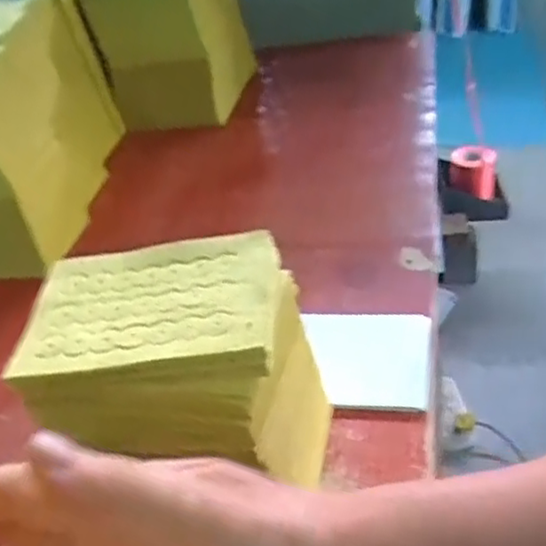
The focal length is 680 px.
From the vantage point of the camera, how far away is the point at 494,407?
69.45 inches

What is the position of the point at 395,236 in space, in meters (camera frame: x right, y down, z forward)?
(0.135, -0.040, 0.739)

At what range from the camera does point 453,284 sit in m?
1.915

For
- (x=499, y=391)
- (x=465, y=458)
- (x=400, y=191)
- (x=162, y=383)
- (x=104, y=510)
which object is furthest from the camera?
(x=499, y=391)

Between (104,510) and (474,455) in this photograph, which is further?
(474,455)

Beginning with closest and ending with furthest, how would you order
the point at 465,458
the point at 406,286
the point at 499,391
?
the point at 406,286
the point at 465,458
the point at 499,391

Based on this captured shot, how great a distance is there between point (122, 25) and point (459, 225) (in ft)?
3.955

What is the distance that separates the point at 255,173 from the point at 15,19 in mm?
338

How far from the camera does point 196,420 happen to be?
41.2cm

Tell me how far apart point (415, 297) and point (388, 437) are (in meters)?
0.167

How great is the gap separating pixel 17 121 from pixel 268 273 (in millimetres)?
404

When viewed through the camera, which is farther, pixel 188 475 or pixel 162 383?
pixel 162 383

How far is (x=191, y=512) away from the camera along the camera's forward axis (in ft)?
0.723

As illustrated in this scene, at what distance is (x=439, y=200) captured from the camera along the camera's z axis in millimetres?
1790

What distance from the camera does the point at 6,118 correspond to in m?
0.707

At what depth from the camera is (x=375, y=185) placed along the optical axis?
0.824m

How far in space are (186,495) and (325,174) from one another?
2.178 feet

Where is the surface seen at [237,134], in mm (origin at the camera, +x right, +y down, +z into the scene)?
(-48, -188, 920)

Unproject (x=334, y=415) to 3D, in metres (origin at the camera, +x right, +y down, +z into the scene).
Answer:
(0.050, 0.116, 0.550)

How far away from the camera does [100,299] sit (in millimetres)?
461

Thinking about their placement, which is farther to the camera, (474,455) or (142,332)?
(474,455)

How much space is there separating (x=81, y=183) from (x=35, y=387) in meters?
0.461

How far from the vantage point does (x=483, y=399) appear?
69.07 inches
